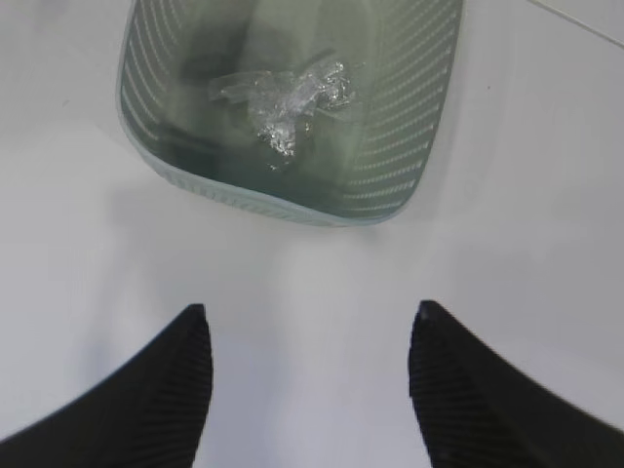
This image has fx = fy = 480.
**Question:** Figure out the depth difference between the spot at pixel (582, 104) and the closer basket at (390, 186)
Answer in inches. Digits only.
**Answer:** 5.1

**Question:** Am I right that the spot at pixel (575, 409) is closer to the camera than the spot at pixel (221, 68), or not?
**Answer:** yes

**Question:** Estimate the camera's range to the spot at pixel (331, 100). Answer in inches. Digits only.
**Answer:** 11.4

